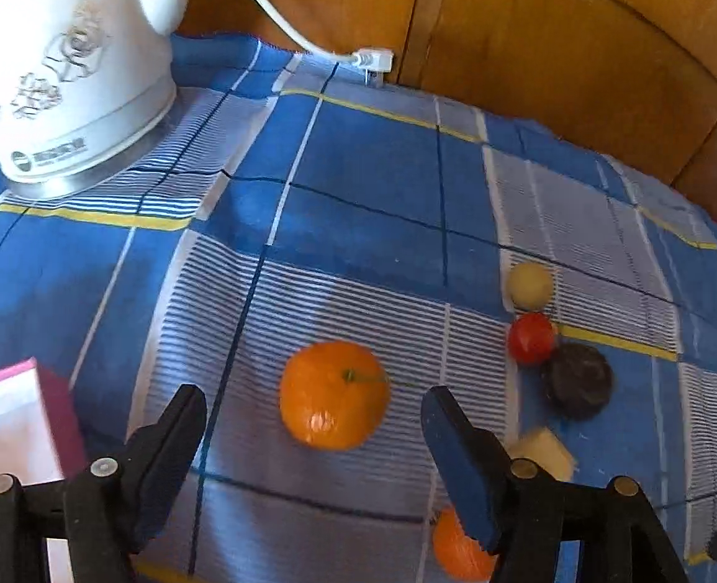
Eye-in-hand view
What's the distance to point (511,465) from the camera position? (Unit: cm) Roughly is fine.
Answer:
approx. 8 cm
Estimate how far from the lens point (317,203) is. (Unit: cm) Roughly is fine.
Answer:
approx. 20 cm
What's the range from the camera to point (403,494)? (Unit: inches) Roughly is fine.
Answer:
approx. 5 in
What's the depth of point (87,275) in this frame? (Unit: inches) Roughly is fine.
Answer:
approx. 6 in
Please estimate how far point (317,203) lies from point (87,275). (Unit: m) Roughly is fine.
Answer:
approx. 0.13 m
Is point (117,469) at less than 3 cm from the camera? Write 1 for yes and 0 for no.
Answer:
0
